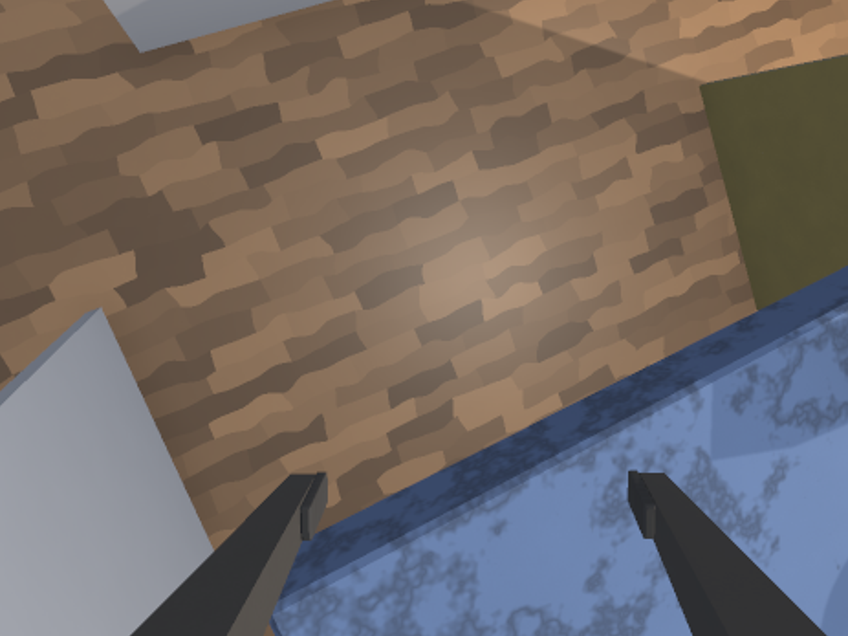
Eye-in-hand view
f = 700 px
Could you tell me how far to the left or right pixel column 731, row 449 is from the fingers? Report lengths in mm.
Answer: Right 90 mm.
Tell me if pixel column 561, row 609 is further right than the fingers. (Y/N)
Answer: Y.
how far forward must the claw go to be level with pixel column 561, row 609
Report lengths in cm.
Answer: 5 cm.
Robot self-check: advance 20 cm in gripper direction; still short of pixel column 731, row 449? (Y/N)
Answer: N.
